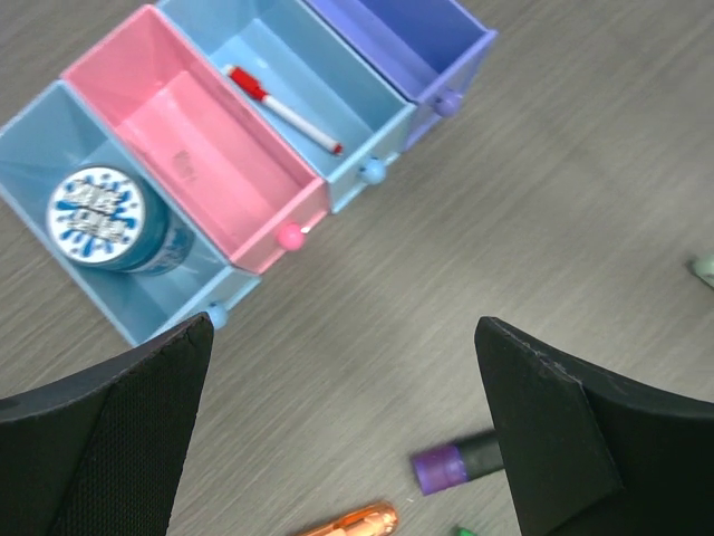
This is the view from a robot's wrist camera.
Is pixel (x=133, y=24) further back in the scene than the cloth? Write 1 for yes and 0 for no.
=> Can't see any cloth.
What is the true 3D distance from pixel (x=396, y=441) to pixel (x=201, y=447) in centimeters? Roughly is fine.
=> 14
